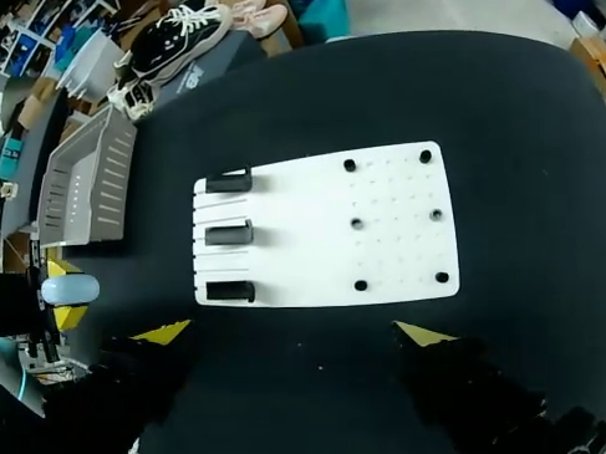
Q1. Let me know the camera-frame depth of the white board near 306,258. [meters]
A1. 0.268 m.

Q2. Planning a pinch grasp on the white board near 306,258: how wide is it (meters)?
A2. 0.158 m.

